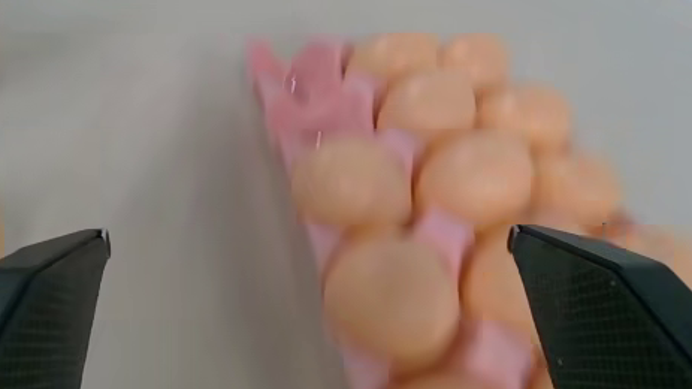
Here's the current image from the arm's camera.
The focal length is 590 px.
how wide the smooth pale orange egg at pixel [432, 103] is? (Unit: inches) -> Probably around 1.6 inches.
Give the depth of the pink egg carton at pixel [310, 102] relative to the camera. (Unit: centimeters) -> Approximately 26.6 centimeters.
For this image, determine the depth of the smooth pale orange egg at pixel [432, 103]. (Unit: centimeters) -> 24.9 centimeters from the camera.
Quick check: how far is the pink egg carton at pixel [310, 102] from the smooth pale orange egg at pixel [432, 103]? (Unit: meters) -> Approximately 0.054 meters.
